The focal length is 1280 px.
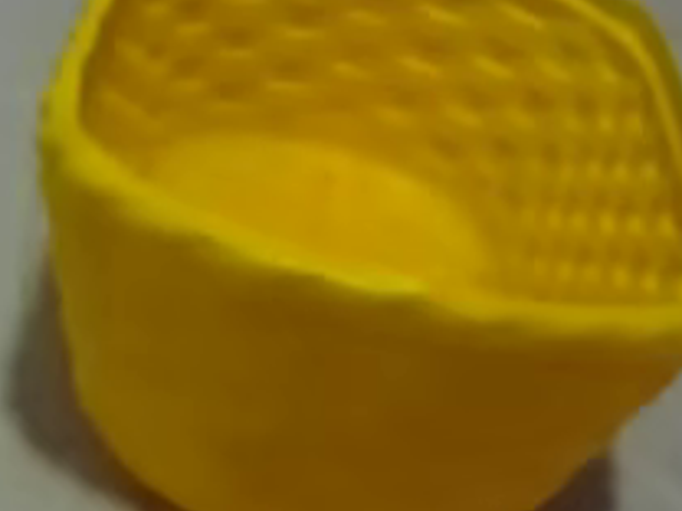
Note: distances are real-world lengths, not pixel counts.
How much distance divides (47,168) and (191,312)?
4.6 centimetres

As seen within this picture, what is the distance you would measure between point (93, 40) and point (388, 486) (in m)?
0.131

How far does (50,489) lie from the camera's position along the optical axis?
334 millimetres

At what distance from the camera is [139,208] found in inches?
10.42

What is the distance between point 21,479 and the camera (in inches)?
13.15

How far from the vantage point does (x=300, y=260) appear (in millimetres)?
263

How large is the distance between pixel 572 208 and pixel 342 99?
10.0 cm

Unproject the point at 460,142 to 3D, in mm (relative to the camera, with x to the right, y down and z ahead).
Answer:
(45, -43, 477)

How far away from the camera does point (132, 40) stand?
40.5 cm

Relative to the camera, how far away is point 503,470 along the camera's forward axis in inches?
12.19

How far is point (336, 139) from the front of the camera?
0.483 metres

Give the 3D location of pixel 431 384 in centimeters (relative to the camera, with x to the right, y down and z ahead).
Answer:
(2.0, 2.9, 28.0)

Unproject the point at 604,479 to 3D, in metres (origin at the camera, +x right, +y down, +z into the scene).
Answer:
(0.084, 0.070, 0.395)

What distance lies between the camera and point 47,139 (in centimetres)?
27.5

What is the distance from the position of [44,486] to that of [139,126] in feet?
0.455

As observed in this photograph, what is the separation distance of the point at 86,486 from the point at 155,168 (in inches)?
5.58

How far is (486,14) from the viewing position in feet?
1.495
